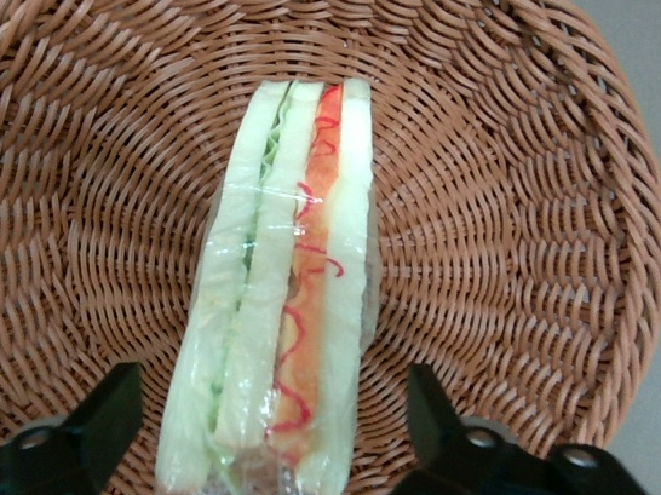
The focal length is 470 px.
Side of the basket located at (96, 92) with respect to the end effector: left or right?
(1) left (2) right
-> 1
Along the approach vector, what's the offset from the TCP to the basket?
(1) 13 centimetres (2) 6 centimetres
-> 2
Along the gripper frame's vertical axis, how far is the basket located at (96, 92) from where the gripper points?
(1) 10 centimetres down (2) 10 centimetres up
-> 2
